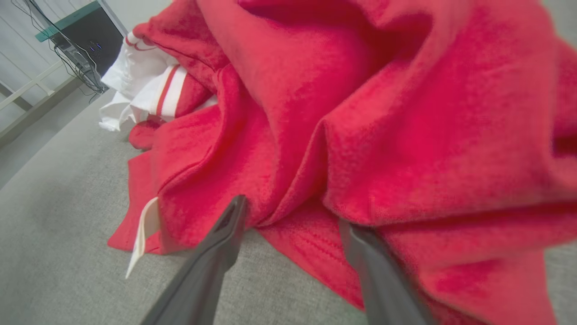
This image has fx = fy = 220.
### Which has the larger depth value, the point at <92, 271> or the point at <293, 261>?
the point at <92, 271>

### How far is the point at <248, 62> from where the picture was taken in millimetres?
around 85 mm

### Can you tell how far the point at <212, 182> is from the camera in millimetres?
around 112 mm

### What's the distance to the point at <112, 243> from the camera position in millimetres?
around 161 mm

### How far from the camera would you say the point at <209, 290> is in millimetres?
around 64 mm

### What is the depth value of the point at <297, 94> in millimetres?
around 72 mm

